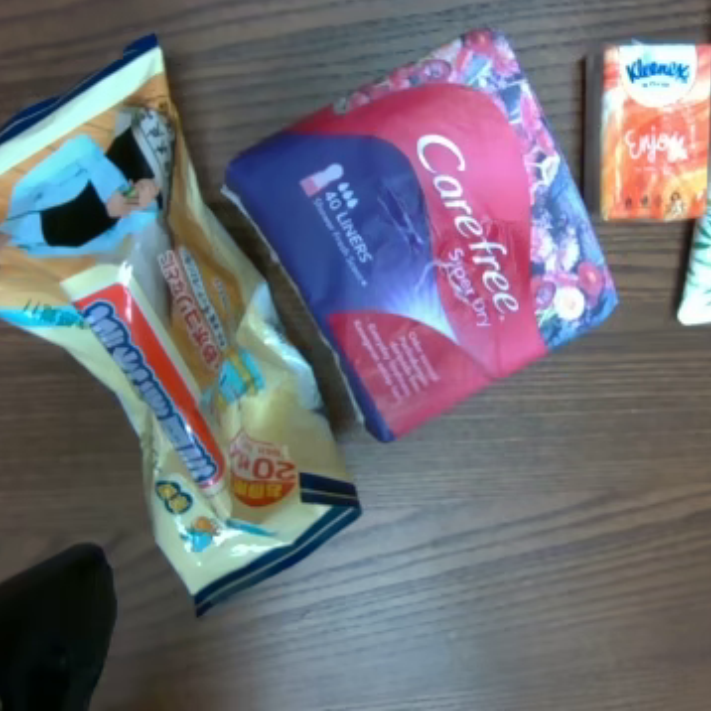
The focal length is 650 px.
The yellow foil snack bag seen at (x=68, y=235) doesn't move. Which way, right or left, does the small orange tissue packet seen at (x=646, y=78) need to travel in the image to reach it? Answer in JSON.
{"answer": "left"}

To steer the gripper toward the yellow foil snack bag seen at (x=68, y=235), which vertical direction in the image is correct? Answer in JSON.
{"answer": "up"}

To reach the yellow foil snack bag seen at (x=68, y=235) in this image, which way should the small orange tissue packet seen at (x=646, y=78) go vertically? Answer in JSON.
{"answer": "down"}

